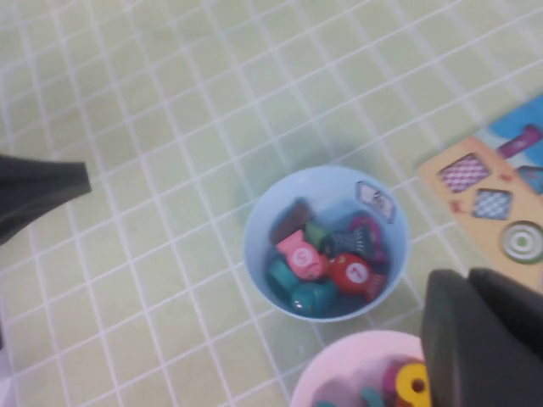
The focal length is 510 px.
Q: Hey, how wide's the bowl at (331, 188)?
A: 0.118 metres wide.
